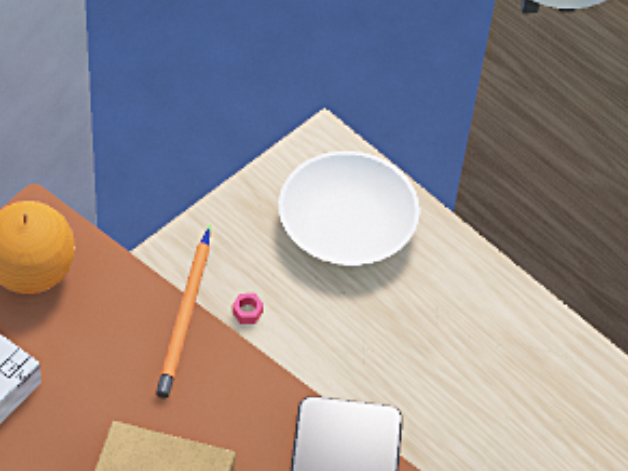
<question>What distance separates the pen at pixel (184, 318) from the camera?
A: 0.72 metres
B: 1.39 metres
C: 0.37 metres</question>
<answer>B</answer>
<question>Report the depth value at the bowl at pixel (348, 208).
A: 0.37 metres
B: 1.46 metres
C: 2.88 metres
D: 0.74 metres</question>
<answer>B</answer>
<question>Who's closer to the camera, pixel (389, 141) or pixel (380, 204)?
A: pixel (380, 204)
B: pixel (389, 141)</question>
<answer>A</answer>
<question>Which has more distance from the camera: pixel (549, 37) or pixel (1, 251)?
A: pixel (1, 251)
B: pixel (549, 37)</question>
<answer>B</answer>
